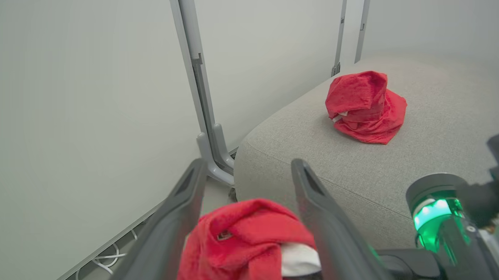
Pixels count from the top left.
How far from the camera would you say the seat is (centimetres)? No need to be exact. about 44 centimeters
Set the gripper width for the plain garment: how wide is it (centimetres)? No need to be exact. about 17 centimeters
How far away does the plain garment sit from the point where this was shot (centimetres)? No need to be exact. about 42 centimeters
